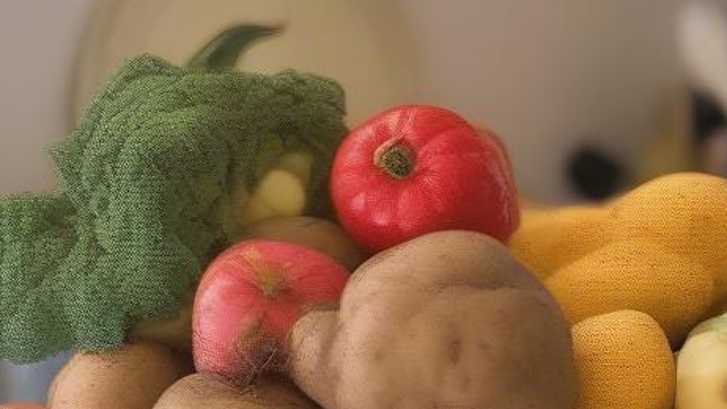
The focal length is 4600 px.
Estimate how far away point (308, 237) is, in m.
1.725
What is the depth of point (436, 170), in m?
1.716
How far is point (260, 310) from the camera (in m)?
1.661
